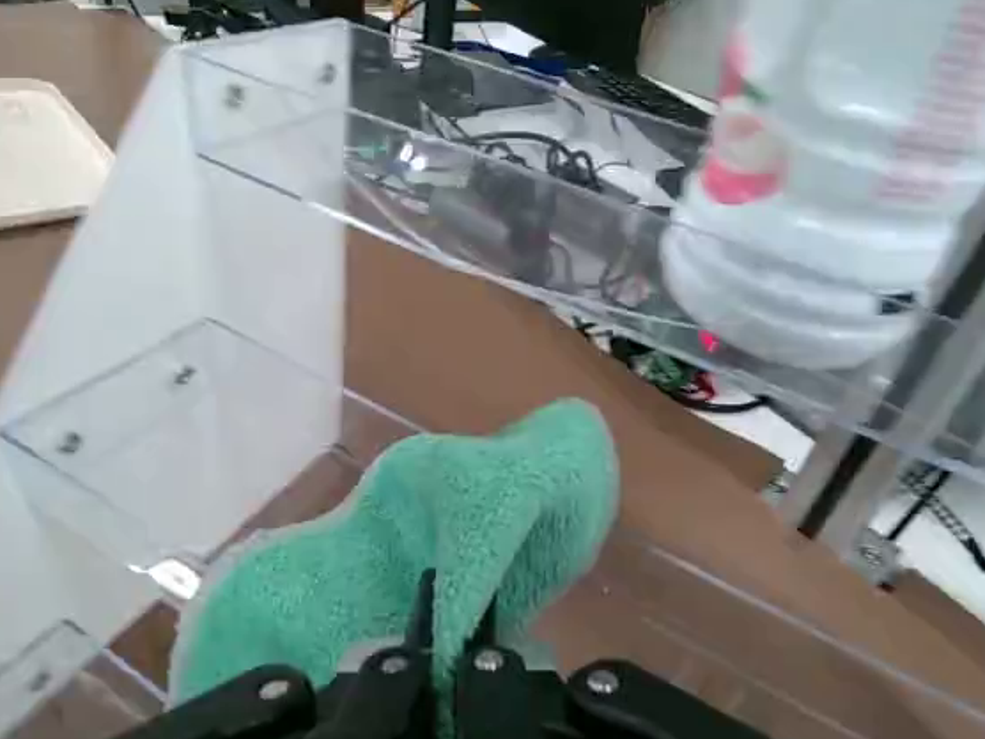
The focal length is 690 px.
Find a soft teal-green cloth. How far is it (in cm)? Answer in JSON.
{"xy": [509, 509], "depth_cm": 14.2}
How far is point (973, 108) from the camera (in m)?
0.13
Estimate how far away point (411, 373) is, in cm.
43.5
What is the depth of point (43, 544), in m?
0.22
